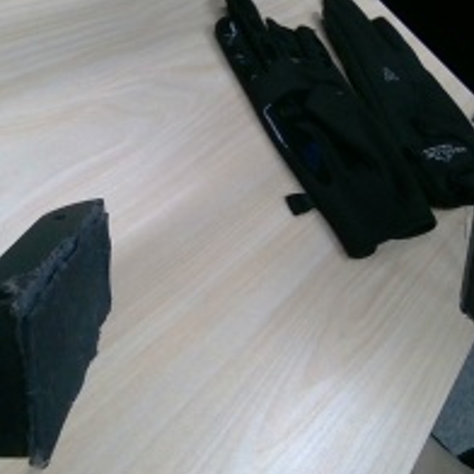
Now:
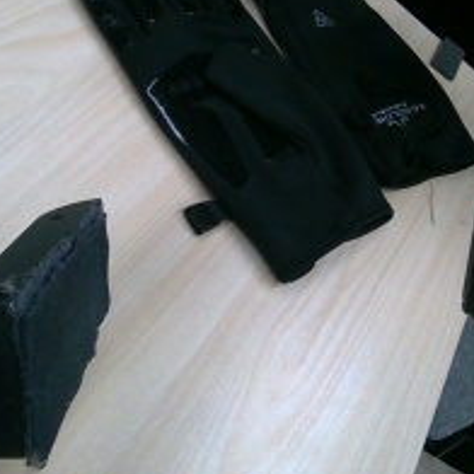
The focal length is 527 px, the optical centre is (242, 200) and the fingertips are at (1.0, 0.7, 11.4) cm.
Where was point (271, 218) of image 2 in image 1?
[348, 210]
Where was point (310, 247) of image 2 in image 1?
[374, 235]
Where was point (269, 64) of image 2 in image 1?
[349, 103]
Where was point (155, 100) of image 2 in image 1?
[269, 118]
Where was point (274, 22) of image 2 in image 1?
[353, 74]
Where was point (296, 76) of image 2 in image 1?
[368, 114]
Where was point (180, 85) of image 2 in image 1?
[286, 110]
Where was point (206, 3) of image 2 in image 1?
[306, 54]
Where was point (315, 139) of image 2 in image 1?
[380, 160]
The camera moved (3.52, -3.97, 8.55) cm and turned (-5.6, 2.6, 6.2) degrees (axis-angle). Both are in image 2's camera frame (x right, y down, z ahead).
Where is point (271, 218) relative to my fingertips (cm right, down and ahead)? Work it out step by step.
In image 1: (348, 210)
Lens distortion: small
With the camera's turn undone = (348, 210) rotated by (5.6, -2.6, -6.2) degrees = (321, 148)
Shift in y = 148 - 218 = -70 px
Pixels from centre = 148 - 200 = -52 px
Depth = (focal length * move down - pixels from centre * move ahead) / shift = (527 * (-3.97) - (-52) * 8.55) / (-70) = (-2092.19 - (-444.6)) / (-70) = -1647.59 / (-70) = 23.5 cm
Right of the camera = (x - centre x) * depth / focal length = (271 - 242) * 23.5 / 527 = 1.3 cm
Down from the camera = (y - centre y) * depth / focal length = (218 - 200) * 23.5 / 527 = 0.8 cm
From the fingertips = (right, down, depth) - fingertips = (1.3, 0.8, 23.5) - (1.0, 0.7, 11.4) = (0.3, 0.1, 12.1) cm
If I closed now, would that point be between the fingertips? no
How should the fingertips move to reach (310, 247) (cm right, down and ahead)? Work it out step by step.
In image 1: (374, 235)
Lens distortion: small
With the camera's turn undone = (374, 235) rotated by (5.6, -2.6, -6.2) degrees = (349, 170)
Shift in y = 170 - 247 = -77 px
Pixels from centre = 170 - 200 = -30 px
Depth = (focal length * move down - pixels from centre * move ahead) / shift = (527 * (-3.97) - (-30) * 8.55) / (-77) = (-2092.19 - (-256.5)) / (-77) = -1835.69 / (-77) = 23.8 cm
Right of the camera = (x - centre x) * depth / focal length = (310 - 242) * 23.8 / 527 = 3.1 cm
Down from the camera = (y - centre y) * depth / focal length = (247 - 200) * 23.8 / 527 = 2.1 cm
From the fingertips = (right, down, depth) - fingertips = (3.1, 2.1, 23.8) - (1.0, 0.7, 11.4) = (2.1, 1.4, 12.4) cm
If I closed now, would that point be between the fingertips? no
